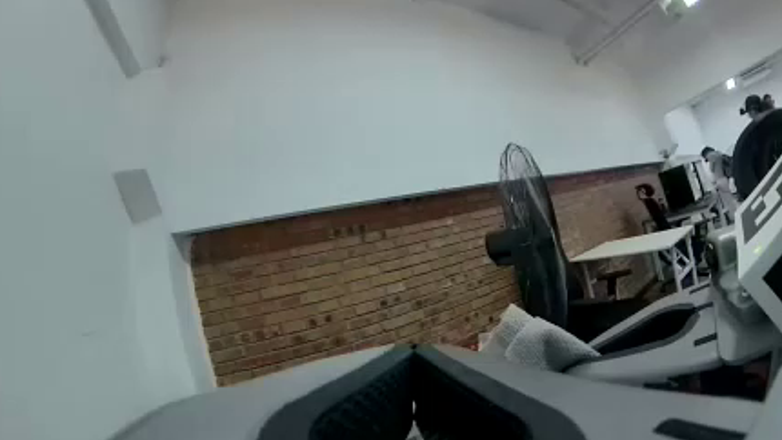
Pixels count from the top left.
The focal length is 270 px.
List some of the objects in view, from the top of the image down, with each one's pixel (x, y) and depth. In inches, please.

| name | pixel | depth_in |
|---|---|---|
| white table | [662, 240] | 57.7 |
| black electric fan | [530, 242] | 39.3 |
| gray cloth | [522, 339] | 6.0 |

